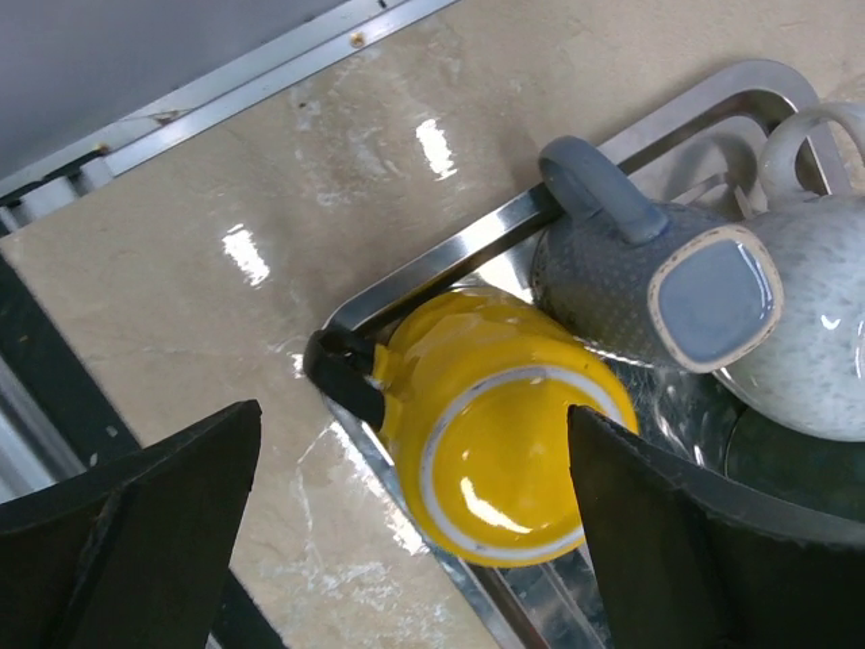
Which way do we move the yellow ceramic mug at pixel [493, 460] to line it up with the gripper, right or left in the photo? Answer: left
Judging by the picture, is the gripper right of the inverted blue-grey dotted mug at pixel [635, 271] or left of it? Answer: left
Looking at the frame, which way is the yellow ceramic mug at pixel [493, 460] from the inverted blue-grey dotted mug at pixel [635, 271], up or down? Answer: down
